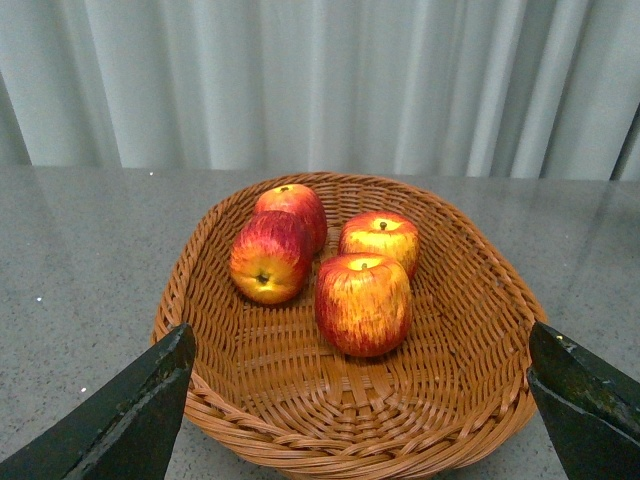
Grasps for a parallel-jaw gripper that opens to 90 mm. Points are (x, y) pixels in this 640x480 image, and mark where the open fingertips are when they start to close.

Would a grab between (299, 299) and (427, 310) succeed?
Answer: Yes

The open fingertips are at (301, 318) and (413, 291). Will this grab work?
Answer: Yes

